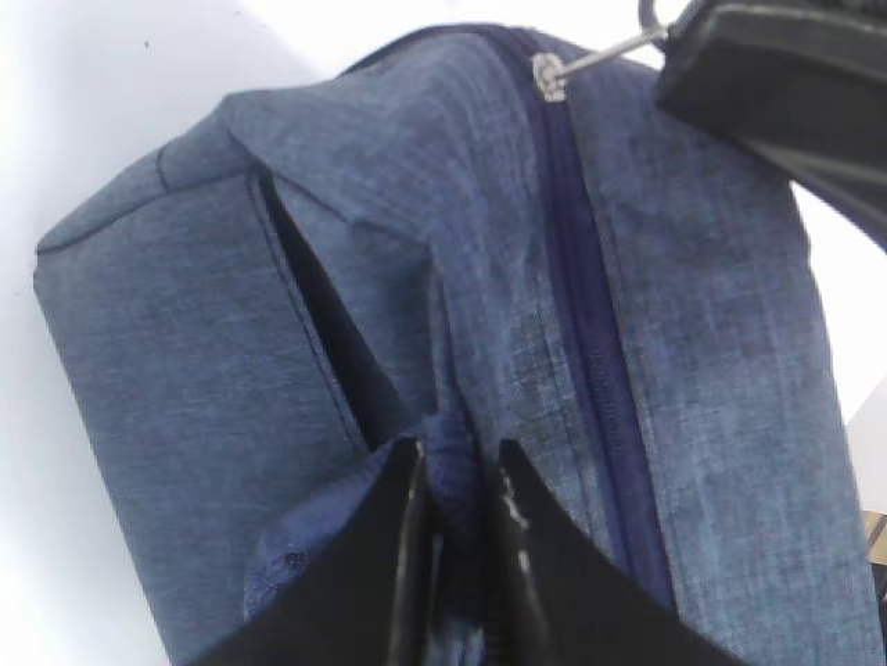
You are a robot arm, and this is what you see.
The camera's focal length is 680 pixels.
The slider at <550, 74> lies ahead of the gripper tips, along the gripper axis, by 41 millimeters.
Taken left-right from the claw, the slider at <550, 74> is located 18 millimeters to the right.
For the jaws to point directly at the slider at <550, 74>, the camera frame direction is up.
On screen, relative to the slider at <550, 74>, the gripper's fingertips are lower.
